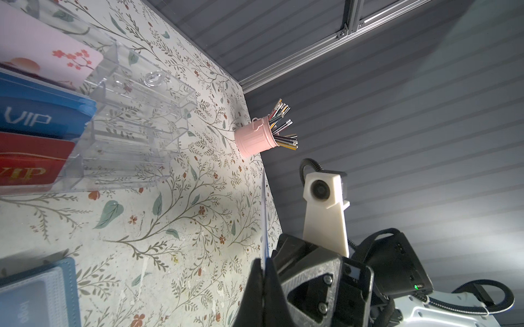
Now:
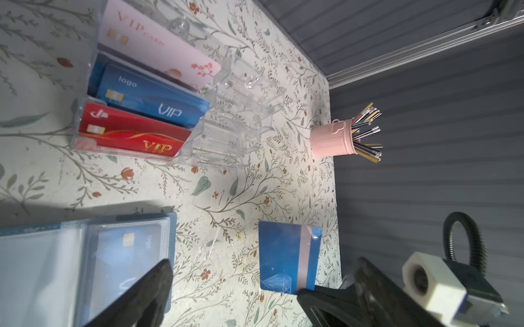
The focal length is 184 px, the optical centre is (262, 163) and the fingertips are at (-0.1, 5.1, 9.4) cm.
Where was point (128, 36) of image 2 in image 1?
out of view
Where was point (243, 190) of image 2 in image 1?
[171, 206]
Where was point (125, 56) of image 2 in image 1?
out of view
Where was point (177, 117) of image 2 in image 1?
[45, 125]
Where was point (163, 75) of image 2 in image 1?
[6, 67]
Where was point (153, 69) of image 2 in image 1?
out of view
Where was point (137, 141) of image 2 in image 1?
out of view
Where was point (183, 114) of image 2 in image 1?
[55, 121]
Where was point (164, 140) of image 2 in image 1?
[29, 161]
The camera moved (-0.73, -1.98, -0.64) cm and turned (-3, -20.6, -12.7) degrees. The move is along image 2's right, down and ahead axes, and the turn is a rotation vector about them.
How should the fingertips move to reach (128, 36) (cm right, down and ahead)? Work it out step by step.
In image 1: out of view, so can't triangulate
Estimated depth ≈ 13.6 cm
Right of the camera ≈ -10.0 cm
Down from the camera ≈ -8.8 cm
From the fingertips = (right, down, depth) − fingertips = (-10.0, -8.8, 13.6) − (-0.1, 5.1, 9.4) = (-9.9, -13.9, 4.2) cm
Is that point where the fingertips would close? no
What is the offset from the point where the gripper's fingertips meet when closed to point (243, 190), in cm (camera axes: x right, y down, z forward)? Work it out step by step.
In image 1: (171, 206)
Lens distortion: small, but non-square pixels can throw off triangulation
Estimated depth ≈ 32.3 cm
Right of the camera ≈ -3.3 cm
Down from the camera ≈ 4.4 cm
From the fingertips = (right, down, depth) − fingertips = (-3.3, 4.4, 32.3) − (-0.1, 5.1, 9.4) = (-3.2, -0.7, 22.9) cm
Is that point where the fingertips would close? no
